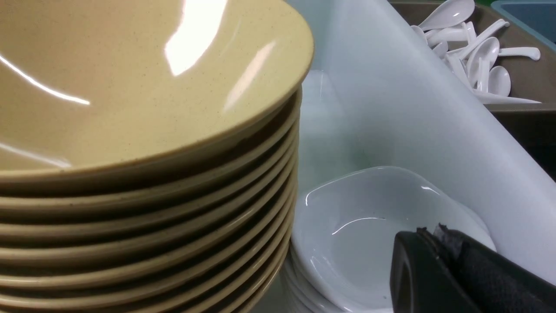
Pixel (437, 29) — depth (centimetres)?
61.5

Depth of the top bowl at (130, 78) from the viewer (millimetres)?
285

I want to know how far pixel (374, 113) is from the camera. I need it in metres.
0.445

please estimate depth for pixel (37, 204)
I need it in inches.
4.9

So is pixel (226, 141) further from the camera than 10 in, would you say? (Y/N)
N.

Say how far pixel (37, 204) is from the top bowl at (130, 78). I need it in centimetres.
17.8

